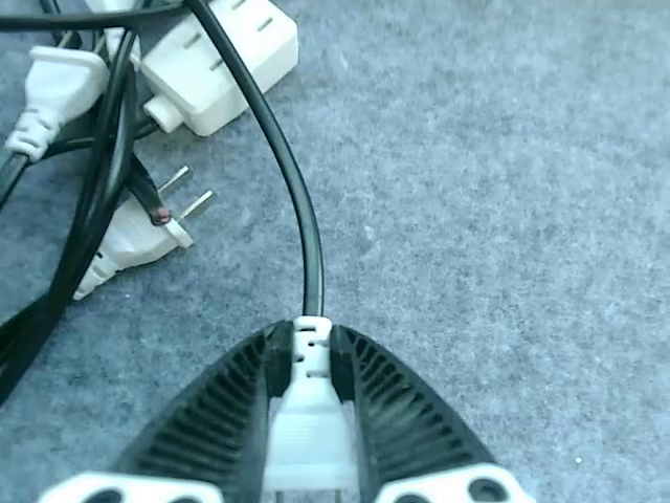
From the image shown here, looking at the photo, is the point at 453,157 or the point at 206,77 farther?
the point at 453,157

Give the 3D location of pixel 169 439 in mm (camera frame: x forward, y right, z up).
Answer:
(84, -32, -33)

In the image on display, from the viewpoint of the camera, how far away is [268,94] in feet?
0.583

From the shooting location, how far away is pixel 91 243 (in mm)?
133

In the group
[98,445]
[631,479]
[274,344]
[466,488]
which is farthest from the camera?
[631,479]

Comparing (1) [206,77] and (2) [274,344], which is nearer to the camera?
(2) [274,344]

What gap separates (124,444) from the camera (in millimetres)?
142

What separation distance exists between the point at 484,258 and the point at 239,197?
0.092 m

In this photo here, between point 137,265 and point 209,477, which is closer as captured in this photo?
point 209,477

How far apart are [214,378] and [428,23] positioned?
167mm

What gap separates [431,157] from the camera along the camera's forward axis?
7.15 inches

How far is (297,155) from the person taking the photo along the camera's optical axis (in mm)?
173

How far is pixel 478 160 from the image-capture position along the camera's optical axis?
0.606ft

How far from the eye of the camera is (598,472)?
0.161 meters

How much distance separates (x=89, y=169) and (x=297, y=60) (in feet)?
0.274

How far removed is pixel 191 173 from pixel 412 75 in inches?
3.73

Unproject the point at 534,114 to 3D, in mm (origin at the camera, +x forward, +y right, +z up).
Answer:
(194, 76, 56)

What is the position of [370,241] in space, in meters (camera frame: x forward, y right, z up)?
(0.169, 0.008, 0.004)

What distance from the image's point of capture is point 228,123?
0.565 ft

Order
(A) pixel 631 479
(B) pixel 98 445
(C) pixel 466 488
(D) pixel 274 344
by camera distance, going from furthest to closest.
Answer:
(A) pixel 631 479
(B) pixel 98 445
(D) pixel 274 344
(C) pixel 466 488

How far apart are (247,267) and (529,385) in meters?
0.106

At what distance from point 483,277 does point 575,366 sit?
0.045 m

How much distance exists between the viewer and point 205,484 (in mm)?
77
